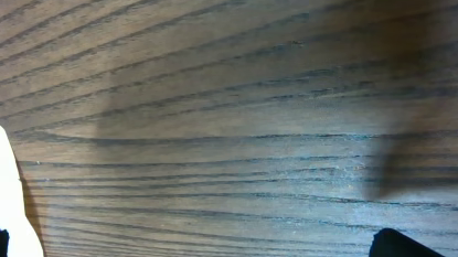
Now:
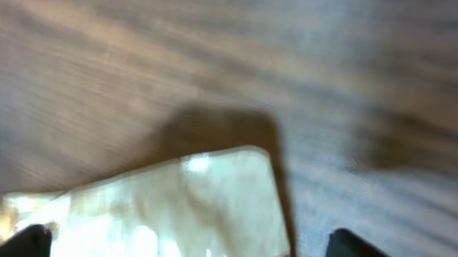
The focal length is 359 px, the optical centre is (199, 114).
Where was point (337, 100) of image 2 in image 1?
[212, 144]
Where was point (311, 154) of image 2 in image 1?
[220, 194]
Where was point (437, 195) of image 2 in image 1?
[328, 192]
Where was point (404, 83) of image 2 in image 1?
[250, 112]
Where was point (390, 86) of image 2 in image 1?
[241, 119]
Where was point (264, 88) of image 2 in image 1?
[157, 155]
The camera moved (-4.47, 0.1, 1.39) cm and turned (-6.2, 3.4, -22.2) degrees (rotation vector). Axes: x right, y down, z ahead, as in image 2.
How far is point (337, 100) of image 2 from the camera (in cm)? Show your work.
Match in image 1: (212, 144)
Lens distortion: small
Corrected for the turn = (212, 144) rotated by (6.2, -3.4, 22.2) degrees = (186, 105)
Disparity in x = 186 - 337 = -151 px
Pixels from centre = 186 - 199 = -13 px
Depth = (focal length * move right - pixels from centre * move ahead) / disparity = (359 * (-4.47) - (-13) * 1.39) / (-151) = (-1604.73 - (-18.07)) / (-151) = -1586.66 / (-151) = 10.5 cm
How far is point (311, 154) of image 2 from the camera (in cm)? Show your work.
Match in image 1: (220, 194)
Lens distortion: small
Corrected for the turn = (220, 194) rotated by (6.2, -3.4, 22.2) degrees = (175, 153)
Disparity in x = 175 - 311 = -136 px
Pixels from centre = 175 - 199 = -24 px
Depth = (focal length * move right - pixels from centre * move ahead) / disparity = (359 * (-4.47) - (-24) * 1.39) / (-136) = (-1604.73 - (-33.36)) / (-136) = -1571.37 / (-136) = 11.6 cm
